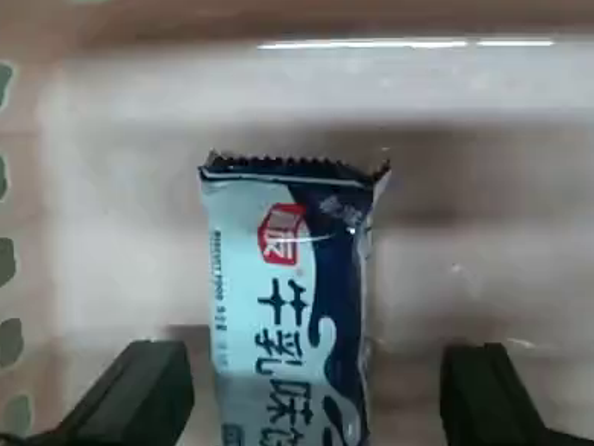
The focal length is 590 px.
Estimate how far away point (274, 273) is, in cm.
14.5
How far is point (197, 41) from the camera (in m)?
0.158
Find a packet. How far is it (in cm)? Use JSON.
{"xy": [288, 219], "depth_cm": 14.6}
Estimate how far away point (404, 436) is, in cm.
17.0
